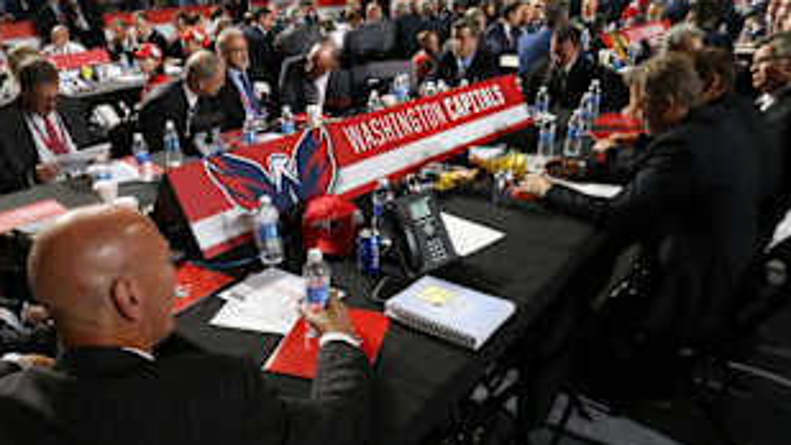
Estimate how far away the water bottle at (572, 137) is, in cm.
358.2
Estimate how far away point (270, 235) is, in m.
2.141
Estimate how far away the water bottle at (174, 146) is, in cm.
354.1
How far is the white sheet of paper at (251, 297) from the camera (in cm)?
190.1
